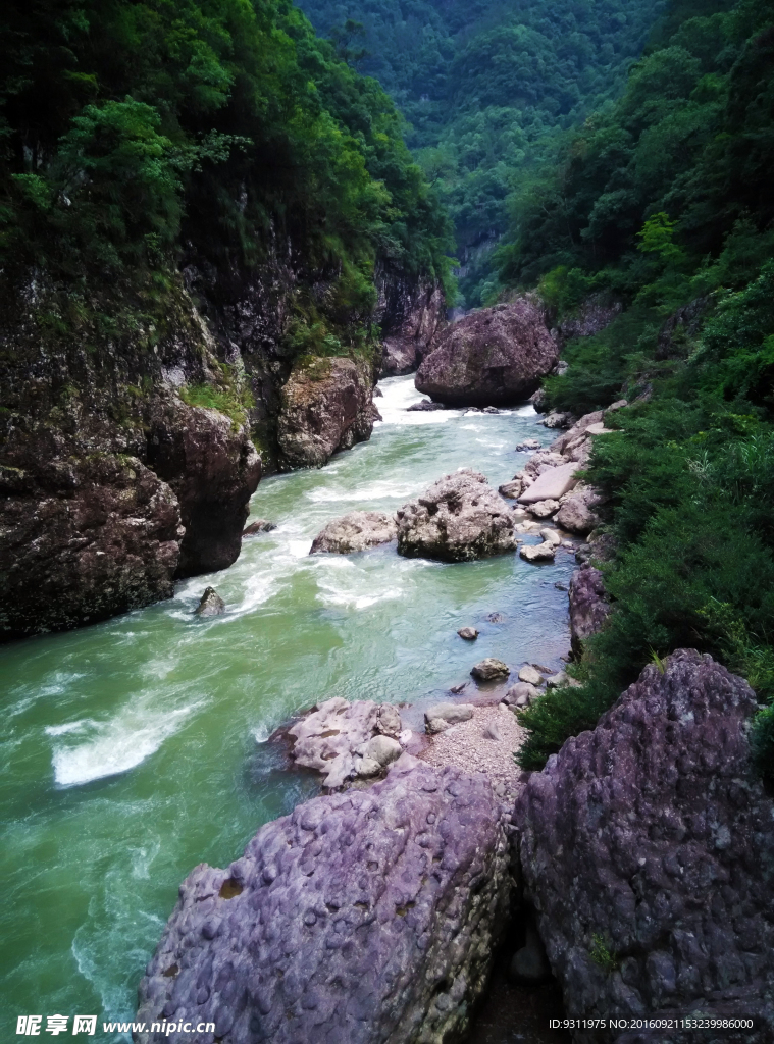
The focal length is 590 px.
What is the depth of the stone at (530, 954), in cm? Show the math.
Edges: (527, 919), (545, 980)
Actual span ≈ 40.7 cm
Apparent span = √((545 − 527)² + (980 − 919)²) = 64 px
Depth = focal length × actual span ÷ apparent span = 590 × 40.7 ÷ 64 = 375.2 cm
